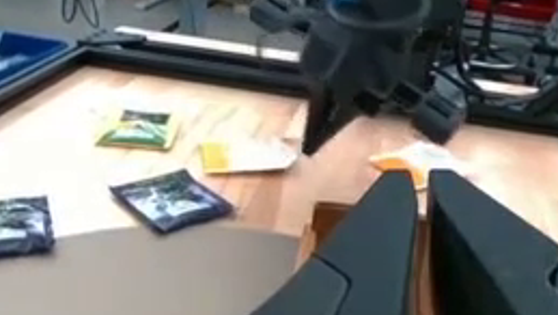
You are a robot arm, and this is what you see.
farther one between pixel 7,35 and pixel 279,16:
Pixel 7,35.
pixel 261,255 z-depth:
18.6 inches.
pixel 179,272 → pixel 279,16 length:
7.8 inches.
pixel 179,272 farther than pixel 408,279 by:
14.7 inches.
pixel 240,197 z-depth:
21.5 inches.
